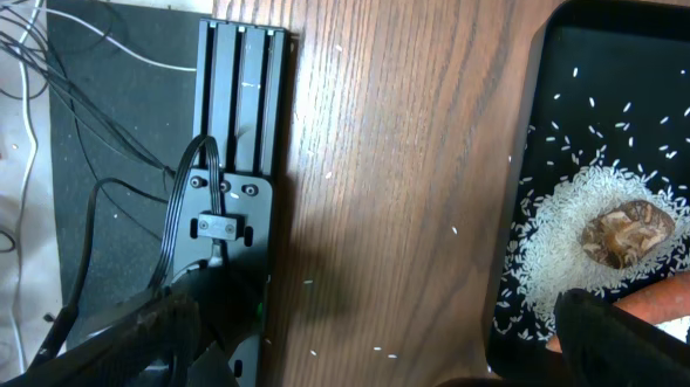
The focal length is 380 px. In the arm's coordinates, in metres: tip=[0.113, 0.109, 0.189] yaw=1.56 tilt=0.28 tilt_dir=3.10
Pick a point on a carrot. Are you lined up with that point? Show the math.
Carrot: at (683, 295)
Where the gripper would land: (375, 175)
Gap right in the picture ≈ 0.229 m
Gap up in the picture ≈ -0.084 m
Picture right, in the arm's axes = (cos(yaw), sin(yaw)) = (cos(1.56), sin(1.56)) = (0.011, 1.000)
Picture up, in the arm's axes = (-sin(yaw), cos(yaw)) = (-1.000, 0.011)
Move = gap right * picture right + gap up * picture up = 0.229 * (0.011, 1.000) + (-0.084) * (-1.000, 0.011) = (0.087, 0.228) m
Target = tip + move = (0.113, 0.109) + (0.087, 0.228) = (0.200, 0.337) m
Distance to move = sqrt(0.087^2 + 0.228^2) = 0.244 m
Lined up (within 0.02 m)? 0.244 >= 0.02, so no
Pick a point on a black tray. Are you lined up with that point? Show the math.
Black tray: at (660, 55)
Where the gripper would land: (375, 175)
Gap right in the picture ≈ 0.205 m
Gap up in the picture ≈ 0.090 m
Picture right, in the arm's axes = (cos(yaw), sin(yaw)) = (cos(1.56), sin(1.56)) = (0.011, 1.000)
Picture up, in the arm's axes = (-sin(yaw), cos(yaw)) = (-1.000, 0.011)
Move = gap right * picture right + gap up * picture up = 0.205 * (0.011, 1.000) + 0.090 * (-1.000, 0.011) = (-0.088, 0.206) m
Target = tip + move = (0.113, 0.109) + (-0.088, 0.206) = (0.025, 0.315) m
Distance to move = sqrt((-0.088)^2 + 0.206^2) = 0.224 m
Lined up (within 0.02 m)? 0.224 >= 0.02, so no
